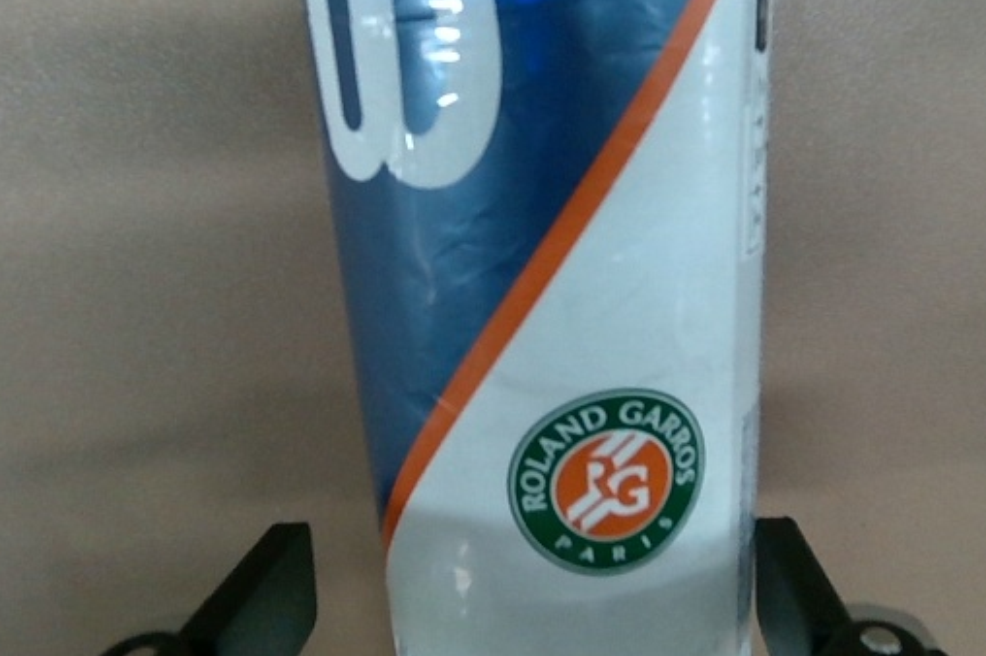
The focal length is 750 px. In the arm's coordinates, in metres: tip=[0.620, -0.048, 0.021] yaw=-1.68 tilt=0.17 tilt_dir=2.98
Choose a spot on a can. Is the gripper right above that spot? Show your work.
Can: pixel (540, 235)
Spot straight below the gripper: (535, 532)
Gap right in the image ~ 0.006 m
Gap up in the image ~ 0.080 m
Image right, in the arm's axes = (cos(yaw), sin(yaw)) = (cos(-1.68), sin(-1.68)) = (-0.109, -0.994)
Image up, in the arm's axes = (-sin(yaw), cos(yaw)) = (0.994, -0.109)
Move = gap right * image right + gap up * image up = 0.006 * (-0.109, -0.994) + 0.080 * (0.994, -0.109) = (0.079, -0.015) m
Goal = tip + move = (0.620, -0.048) + (0.079, -0.015) = (0.699, -0.063) m
Length of the move = sqrt(0.079**2 + (-0.015)**2) = 0.080 m
Lined up (within 0.02 m)? 0.080 >= 0.02, so no
